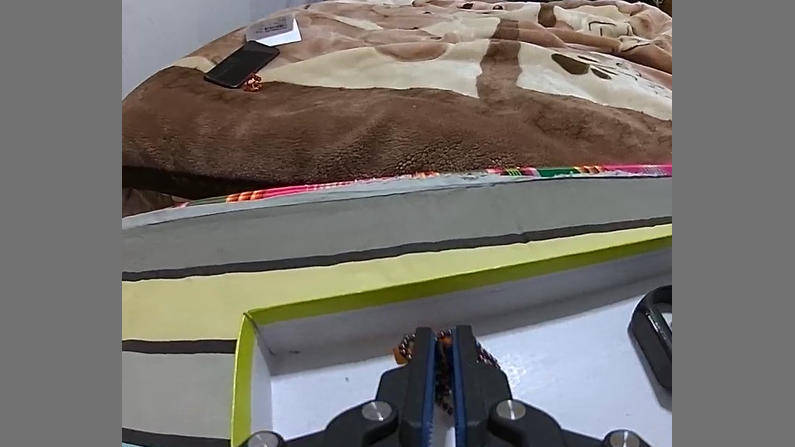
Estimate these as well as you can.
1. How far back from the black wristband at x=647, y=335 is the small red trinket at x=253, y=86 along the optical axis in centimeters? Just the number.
41.3
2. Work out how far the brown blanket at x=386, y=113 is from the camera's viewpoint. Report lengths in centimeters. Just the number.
43.4
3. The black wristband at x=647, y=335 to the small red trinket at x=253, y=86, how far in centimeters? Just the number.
61.7
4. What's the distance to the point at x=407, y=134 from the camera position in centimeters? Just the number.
40.6
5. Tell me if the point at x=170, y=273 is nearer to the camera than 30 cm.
yes
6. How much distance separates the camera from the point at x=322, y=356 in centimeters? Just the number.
15.4
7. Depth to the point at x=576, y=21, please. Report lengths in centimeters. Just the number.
91.7
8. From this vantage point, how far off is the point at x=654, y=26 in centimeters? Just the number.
86.4
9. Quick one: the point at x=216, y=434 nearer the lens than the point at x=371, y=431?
no
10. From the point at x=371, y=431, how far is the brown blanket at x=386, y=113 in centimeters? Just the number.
40.8
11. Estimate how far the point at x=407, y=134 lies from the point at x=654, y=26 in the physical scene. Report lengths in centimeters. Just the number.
109.0
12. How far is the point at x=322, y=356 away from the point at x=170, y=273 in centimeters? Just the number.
12.0
